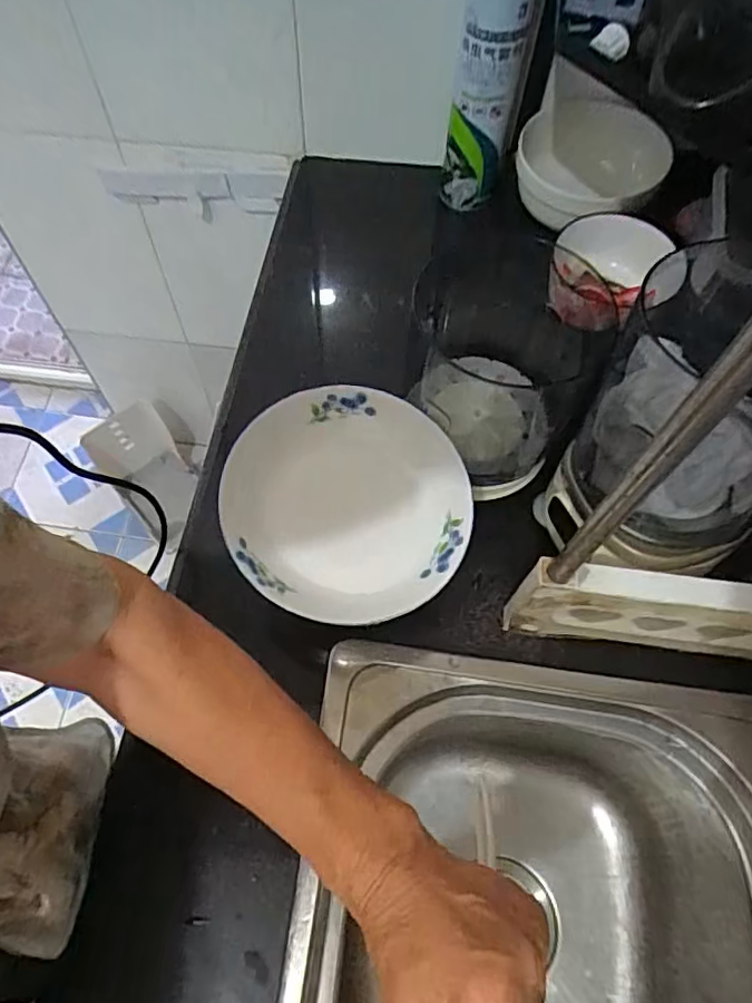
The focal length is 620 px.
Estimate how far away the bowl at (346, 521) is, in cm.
47.0
